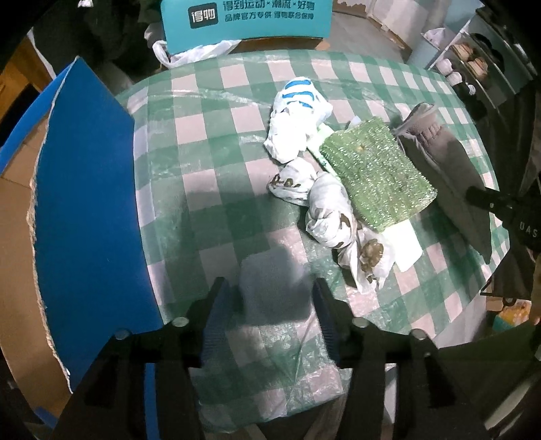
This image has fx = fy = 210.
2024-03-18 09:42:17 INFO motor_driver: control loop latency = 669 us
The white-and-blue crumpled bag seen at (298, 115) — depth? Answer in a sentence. In camera coordinates, the white-and-blue crumpled bag seen at (298, 115) has a depth of 16.2cm.
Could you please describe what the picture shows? The picture shows a dark gripper above a green and white checked surface with crumpled wrappers, a green textured cloth and a grey strip on it, beside a blue-sided box.
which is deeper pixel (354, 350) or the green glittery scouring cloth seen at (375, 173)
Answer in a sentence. Measured from the camera, the farther of pixel (354, 350) and the green glittery scouring cloth seen at (375, 173) is the green glittery scouring cloth seen at (375, 173).
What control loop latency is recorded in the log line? The recorded control loop latency is 669 us.
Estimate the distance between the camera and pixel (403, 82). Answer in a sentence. Seen from the camera, pixel (403, 82) lies at a depth of 22.6cm.
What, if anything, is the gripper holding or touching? Nothing that can be clearly seen
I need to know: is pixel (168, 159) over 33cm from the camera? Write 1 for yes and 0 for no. 0
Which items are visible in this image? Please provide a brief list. Crumpled wrappers, green cloth, grey strip, checked tablecloth, blue-sided box, teal box
